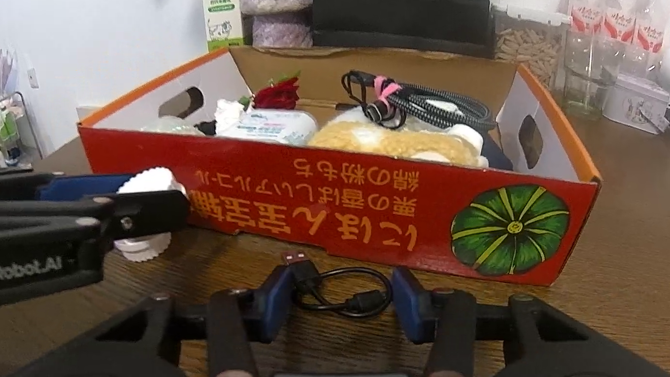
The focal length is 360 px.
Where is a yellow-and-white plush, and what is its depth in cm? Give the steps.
Pixel: (350, 132)
Endpoints: (325, 125), (482, 145)
Size in the image = sqrt((482 - 325)**2 + (145 - 125)**2) = 158 px
True size ~ 9.4 cm
Distance from the camera = focal length * true size / size in the image = 360 * 9.4 / 158 = 21.4 cm
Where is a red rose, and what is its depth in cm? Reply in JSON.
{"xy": [280, 95], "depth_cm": 34.5}
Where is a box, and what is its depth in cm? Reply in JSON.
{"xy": [512, 227], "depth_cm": 15.8}
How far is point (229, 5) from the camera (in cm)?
55.4
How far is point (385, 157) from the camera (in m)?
0.156
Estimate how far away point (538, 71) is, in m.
0.437
